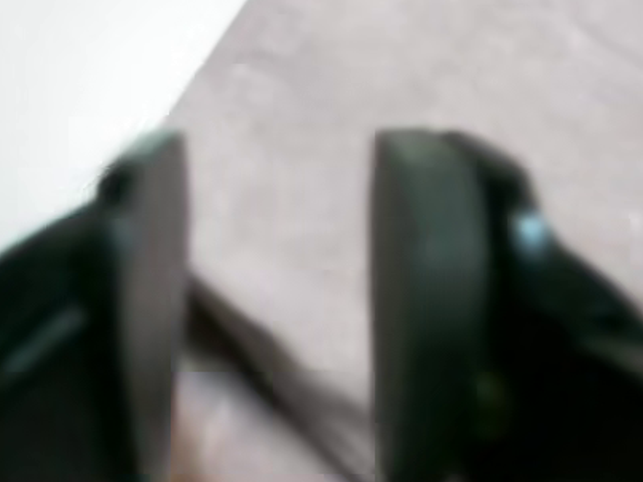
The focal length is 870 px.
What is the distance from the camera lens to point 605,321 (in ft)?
0.28

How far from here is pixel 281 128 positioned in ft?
0.71

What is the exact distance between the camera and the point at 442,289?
0.09 meters

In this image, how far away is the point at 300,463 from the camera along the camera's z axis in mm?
195

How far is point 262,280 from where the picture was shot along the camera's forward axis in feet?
0.67

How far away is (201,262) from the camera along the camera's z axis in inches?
7.94

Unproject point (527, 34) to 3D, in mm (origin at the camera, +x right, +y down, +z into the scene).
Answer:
(57, -58, 244)

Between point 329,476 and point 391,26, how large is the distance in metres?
0.12

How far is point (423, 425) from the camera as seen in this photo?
9.5cm

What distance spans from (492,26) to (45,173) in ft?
0.42

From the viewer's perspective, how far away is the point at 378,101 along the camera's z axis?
22.6 cm

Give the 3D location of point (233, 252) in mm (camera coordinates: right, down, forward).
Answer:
(-21, 3, 204)

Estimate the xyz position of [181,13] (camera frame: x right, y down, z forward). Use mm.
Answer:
(-36, -57, 217)

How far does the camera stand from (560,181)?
0.23 metres
